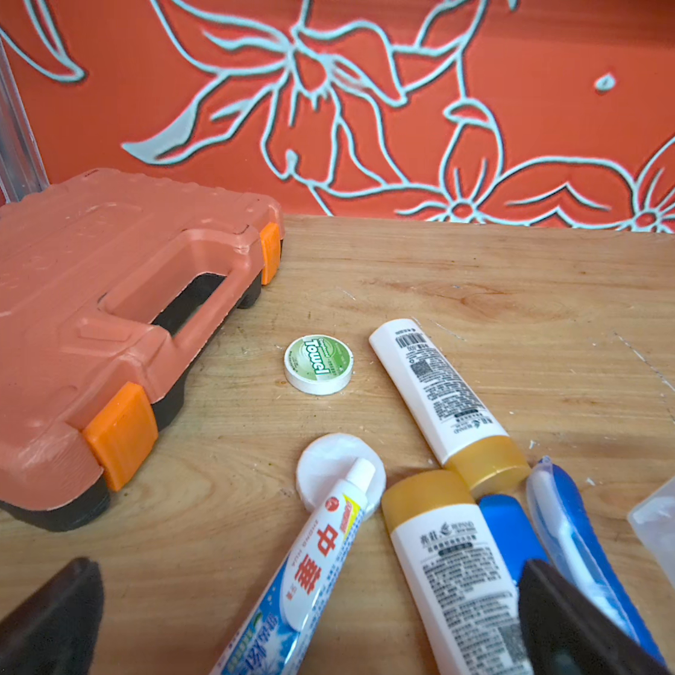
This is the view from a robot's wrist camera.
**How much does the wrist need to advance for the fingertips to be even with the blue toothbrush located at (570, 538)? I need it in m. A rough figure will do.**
The gripper's remaining advance to be level with the blue toothbrush located at (570, 538) is 0.06 meters.

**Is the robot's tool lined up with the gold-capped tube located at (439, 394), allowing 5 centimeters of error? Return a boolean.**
false

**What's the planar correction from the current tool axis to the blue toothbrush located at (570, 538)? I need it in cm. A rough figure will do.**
To line the gripper up with the blue toothbrush located at (570, 538) in its own frame, it should move 11 centimeters to the right and 6 centimeters down.

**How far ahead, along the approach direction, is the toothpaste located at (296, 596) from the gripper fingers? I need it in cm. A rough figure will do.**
Only counting the approach direction, the toothpaste located at (296, 596) is forward of the fingertip plane by 4 centimeters.

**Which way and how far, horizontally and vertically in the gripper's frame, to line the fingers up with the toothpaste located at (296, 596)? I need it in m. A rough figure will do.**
The in-plane displacement from the gripper axis to the toothpaste located at (296, 596) amounts to 0.01 meters to the left and 0.06 meters down.

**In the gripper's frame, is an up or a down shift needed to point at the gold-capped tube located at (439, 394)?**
In the gripper's own frame, pointing straight at the gold-capped tube located at (439, 394) requires the gripper to move down.

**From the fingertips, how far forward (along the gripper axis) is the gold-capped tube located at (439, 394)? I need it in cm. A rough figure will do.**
The forward offset of the gold-capped tube located at (439, 394) from the gripper's fingertips along the gripper's pointing direction is 13 centimeters.

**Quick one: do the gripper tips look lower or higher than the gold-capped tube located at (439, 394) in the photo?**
In the photo, the gripper tips appear lower than the gold-capped tube located at (439, 394).

